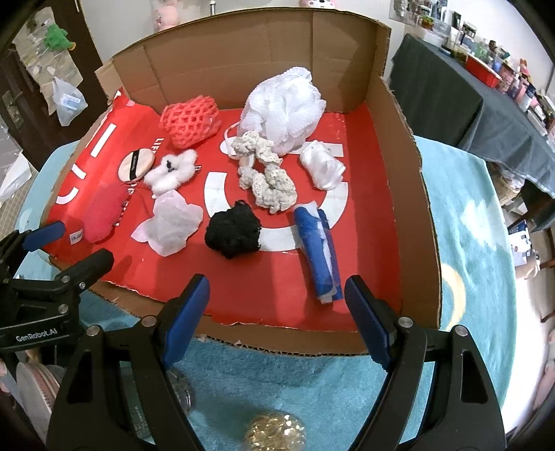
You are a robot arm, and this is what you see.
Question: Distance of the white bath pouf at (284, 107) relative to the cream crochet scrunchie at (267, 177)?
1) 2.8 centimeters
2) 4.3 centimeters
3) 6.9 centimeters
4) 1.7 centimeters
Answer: 3)

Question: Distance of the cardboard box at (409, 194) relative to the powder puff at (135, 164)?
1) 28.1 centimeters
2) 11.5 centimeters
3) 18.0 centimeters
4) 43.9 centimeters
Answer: 1)

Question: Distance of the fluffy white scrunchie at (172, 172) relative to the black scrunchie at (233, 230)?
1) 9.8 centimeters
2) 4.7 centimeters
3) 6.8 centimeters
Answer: 1)

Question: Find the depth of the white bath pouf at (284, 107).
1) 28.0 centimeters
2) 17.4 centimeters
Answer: 2)

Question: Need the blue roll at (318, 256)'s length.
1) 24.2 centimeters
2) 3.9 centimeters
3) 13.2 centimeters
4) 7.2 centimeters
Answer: 4)

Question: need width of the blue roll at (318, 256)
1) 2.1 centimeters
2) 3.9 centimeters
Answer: 1)

